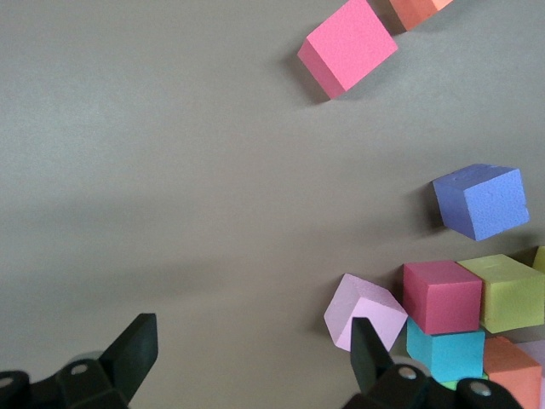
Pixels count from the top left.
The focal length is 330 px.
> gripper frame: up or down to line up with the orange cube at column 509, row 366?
Go down.
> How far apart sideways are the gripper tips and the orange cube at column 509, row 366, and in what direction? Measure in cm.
28.5 cm to the right.
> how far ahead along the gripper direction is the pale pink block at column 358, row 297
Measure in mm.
Roughly 177 mm.
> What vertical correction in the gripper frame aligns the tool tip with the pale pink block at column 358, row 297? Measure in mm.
Move the gripper 47 mm down.
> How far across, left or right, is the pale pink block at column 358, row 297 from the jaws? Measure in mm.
About 98 mm to the right, I think.
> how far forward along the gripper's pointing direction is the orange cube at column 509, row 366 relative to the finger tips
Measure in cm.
20.9 cm in the pointing direction.
